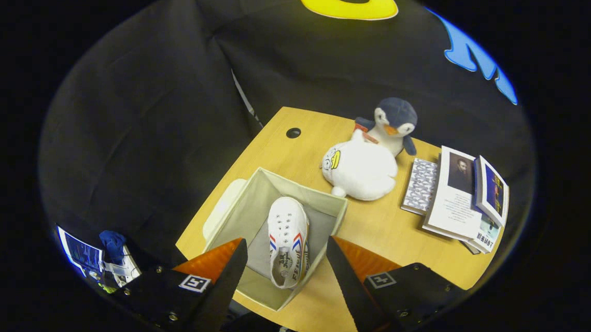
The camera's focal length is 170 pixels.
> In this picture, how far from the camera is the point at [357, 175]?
about 35.3cm
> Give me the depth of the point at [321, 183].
about 47.0cm
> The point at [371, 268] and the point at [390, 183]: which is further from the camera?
the point at [390, 183]
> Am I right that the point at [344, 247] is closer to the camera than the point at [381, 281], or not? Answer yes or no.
no
